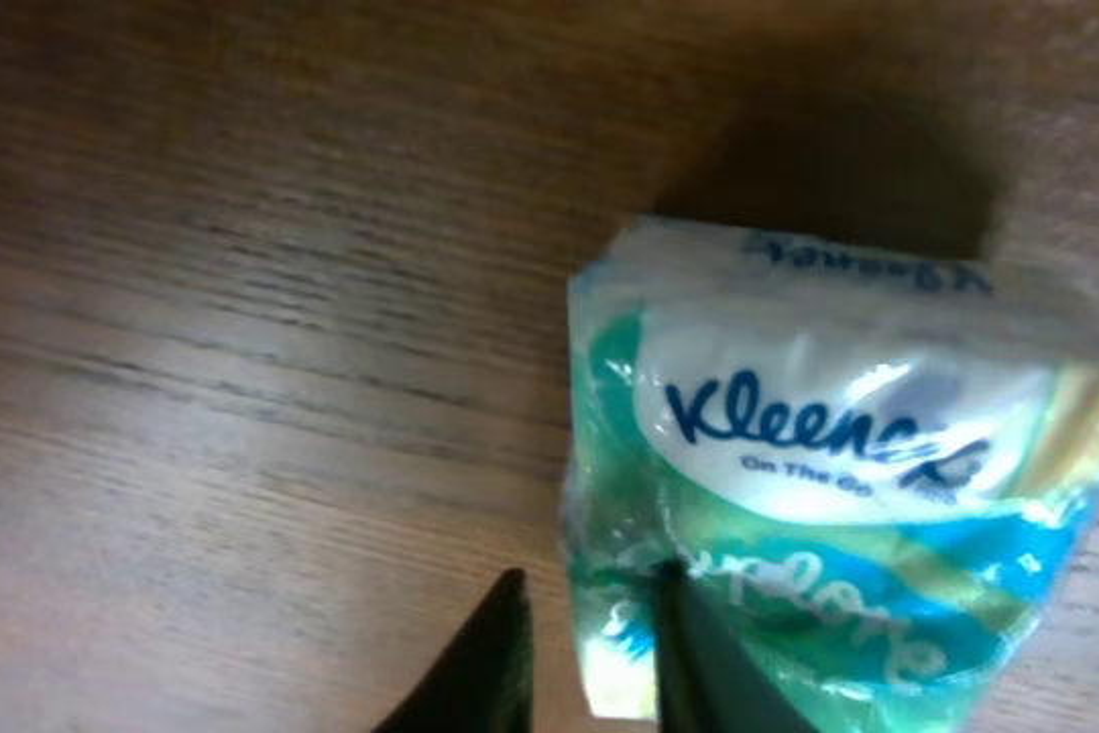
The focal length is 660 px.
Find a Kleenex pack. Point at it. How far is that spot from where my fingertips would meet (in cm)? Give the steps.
Where the fingertips would meet: at (593, 602), depth ≈ 9.5 cm
Kleenex pack: at (857, 410), depth ≈ 6.8 cm
Ahead = object depth - fingertip depth = 6.8 - 9.5 = -2.7 cm
Right of the fingertips ≈ 2.7 cm
Down from the fingertips ≈ -2.9 cm
Total distance = √(ahead² + right² + down²) = √((-2.7)² + 2.7² + (-2.9)²) = 4.8 cm
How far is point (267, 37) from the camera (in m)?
0.08
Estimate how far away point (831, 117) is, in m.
0.08
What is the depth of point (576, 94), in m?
0.08
